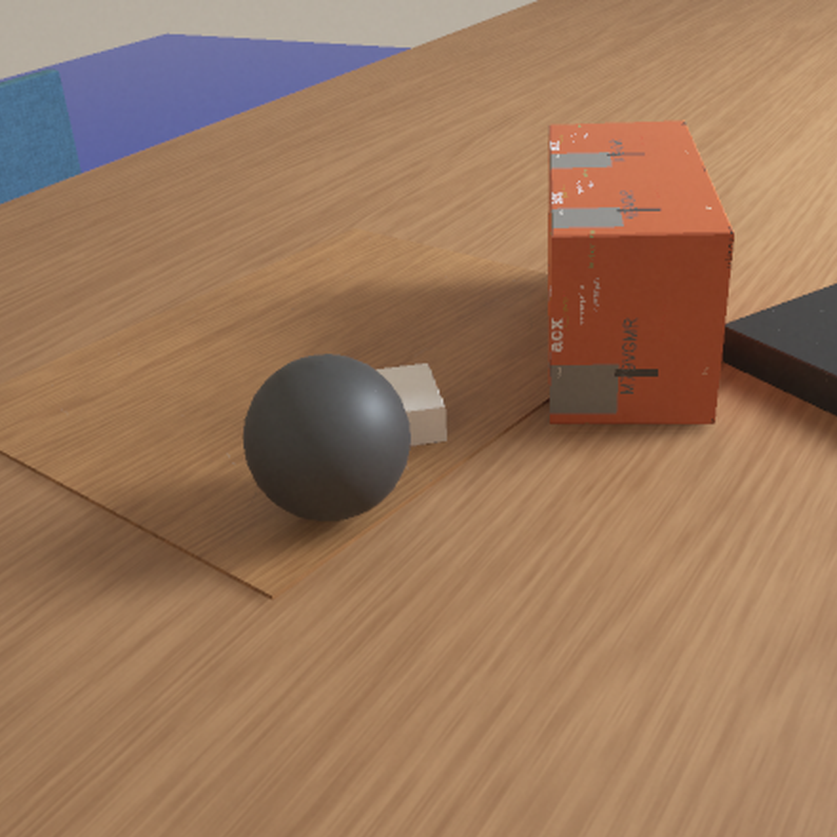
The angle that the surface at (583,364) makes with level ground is 90°.
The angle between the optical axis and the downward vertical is 61°.
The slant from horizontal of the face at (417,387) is 0°.
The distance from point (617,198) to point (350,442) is 18.0cm.
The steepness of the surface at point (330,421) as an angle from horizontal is 50°.
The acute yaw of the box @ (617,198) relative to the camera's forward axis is 7°.
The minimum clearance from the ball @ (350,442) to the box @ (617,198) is 7.9cm.
